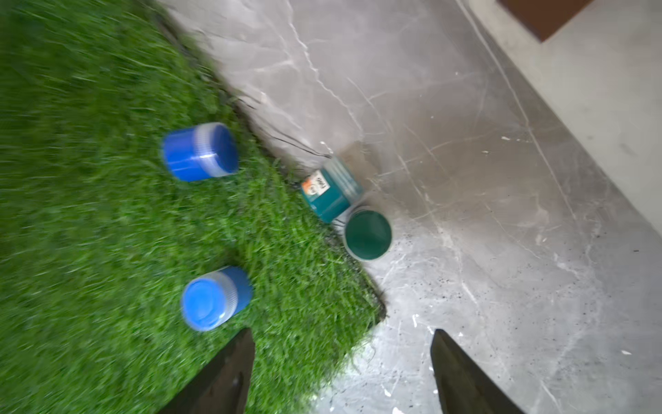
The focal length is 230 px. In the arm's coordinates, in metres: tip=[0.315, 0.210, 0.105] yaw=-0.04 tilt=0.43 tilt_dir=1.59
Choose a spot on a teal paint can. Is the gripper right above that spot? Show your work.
Teal paint can: at (332, 190)
Where the gripper would land: (341, 271)
Offset right in the picture: about -0.006 m
Offset up in the picture: about 0.060 m
Picture right, in the arm's axes = (cos(yaw), sin(yaw)) = (cos(-0.04), sin(-0.04)) = (0.999, -0.040)
Picture up, in the arm's axes = (-sin(yaw), cos(yaw)) = (0.040, 0.999)
Move = offset right * picture right + offset up * picture up = -0.006 * (0.999, -0.040) + 0.060 * (0.040, 0.999) = (-0.004, 0.060) m
Target = tip + move = (0.315, 0.210) + (-0.004, 0.060) = (0.311, 0.270) m
Distance to move = sqrt((-0.004)^2 + 0.060^2) = 0.060 m
Lined up (within 0.02 m)? 0.060 >= 0.02, so no
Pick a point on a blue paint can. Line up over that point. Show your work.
Blue paint can: at (201, 156)
Where the gripper would land: (341, 271)
Offset right in the picture: about -0.096 m
Offset up in the picture: about 0.081 m
Picture right, in the arm's axes = (cos(yaw), sin(yaw)) = (cos(-0.04), sin(-0.04)) = (0.999, -0.040)
Picture up, in the arm's axes = (-sin(yaw), cos(yaw)) = (0.040, 0.999)
Move = offset right * picture right + offset up * picture up = -0.096 * (0.999, -0.040) + 0.081 * (0.040, 0.999) = (-0.093, 0.085) m
Target = tip + move = (0.315, 0.210) + (-0.093, 0.085) = (0.222, 0.295) m
Distance to move = sqrt((-0.093)^2 + 0.085^2) = 0.126 m
Already lined up (within 0.02 m)? 0.126 >= 0.02, so no
